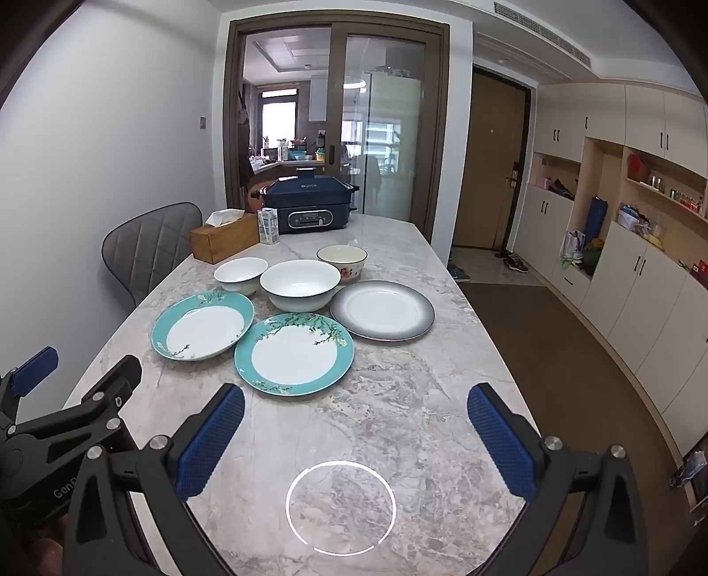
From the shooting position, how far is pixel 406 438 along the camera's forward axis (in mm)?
305

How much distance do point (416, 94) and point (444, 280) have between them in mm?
1871

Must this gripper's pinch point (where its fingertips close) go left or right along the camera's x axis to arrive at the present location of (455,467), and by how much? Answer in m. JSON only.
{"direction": "right", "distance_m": 0.119}

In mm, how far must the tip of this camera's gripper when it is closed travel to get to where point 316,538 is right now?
209

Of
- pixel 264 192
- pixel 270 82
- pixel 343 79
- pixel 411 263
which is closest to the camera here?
pixel 411 263

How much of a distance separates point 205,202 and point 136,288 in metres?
1.129

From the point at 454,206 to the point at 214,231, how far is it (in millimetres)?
1859

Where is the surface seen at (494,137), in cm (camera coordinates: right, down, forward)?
(165.4, -200.9, 243.1)

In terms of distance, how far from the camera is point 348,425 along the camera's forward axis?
321 mm

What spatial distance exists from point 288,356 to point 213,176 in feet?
6.253

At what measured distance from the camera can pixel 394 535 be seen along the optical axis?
20.2 cm

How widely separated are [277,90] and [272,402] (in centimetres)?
526.0

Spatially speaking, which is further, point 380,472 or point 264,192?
point 264,192

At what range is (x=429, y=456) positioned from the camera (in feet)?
0.932

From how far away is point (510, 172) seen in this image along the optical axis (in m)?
2.669

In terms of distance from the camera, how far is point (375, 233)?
3.112 feet

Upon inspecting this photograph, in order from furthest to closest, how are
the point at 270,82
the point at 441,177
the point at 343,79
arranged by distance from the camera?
the point at 270,82, the point at 441,177, the point at 343,79

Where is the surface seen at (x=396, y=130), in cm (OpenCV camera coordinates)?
(32.6, -139.5, 179.4)

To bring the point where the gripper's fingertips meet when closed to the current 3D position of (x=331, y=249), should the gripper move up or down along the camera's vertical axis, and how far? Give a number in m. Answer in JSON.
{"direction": "up", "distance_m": 0.178}

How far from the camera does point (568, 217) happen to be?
2.014m

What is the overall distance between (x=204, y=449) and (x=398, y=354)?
38.6 centimetres

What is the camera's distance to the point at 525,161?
99.81 inches

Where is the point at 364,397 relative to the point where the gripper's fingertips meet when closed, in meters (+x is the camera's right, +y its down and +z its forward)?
(0.013, 0.087, 0.231)

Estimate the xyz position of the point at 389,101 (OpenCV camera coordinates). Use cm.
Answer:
(26.8, -160.1, 166.2)

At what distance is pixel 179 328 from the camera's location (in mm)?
454

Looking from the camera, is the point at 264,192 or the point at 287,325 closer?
the point at 287,325

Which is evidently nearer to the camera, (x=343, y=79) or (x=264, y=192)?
(x=264, y=192)
